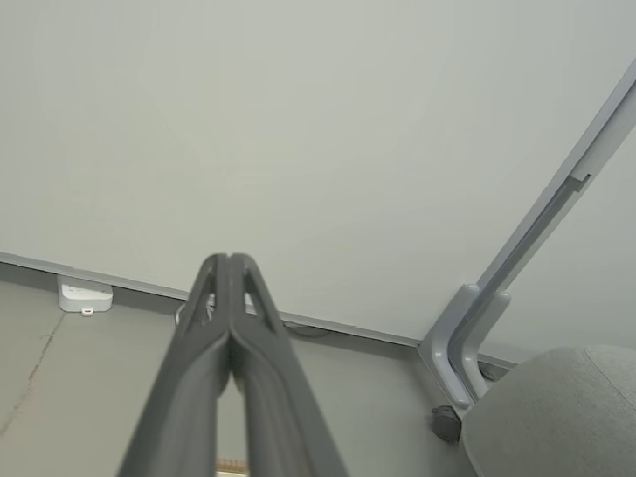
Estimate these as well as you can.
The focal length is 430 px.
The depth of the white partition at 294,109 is 65.0 cm.
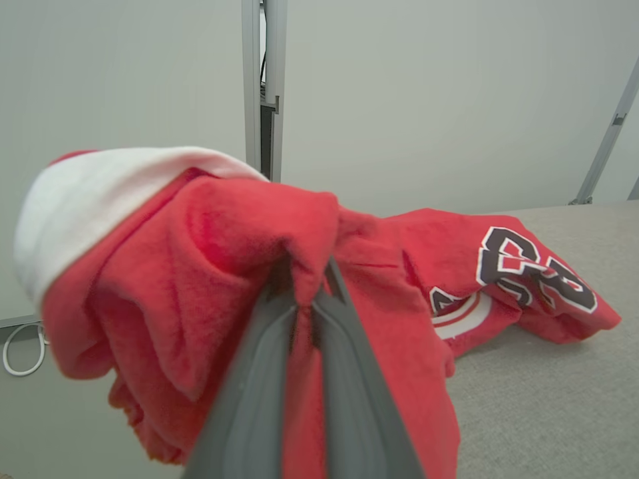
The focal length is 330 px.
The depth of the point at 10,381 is 59.4 cm.
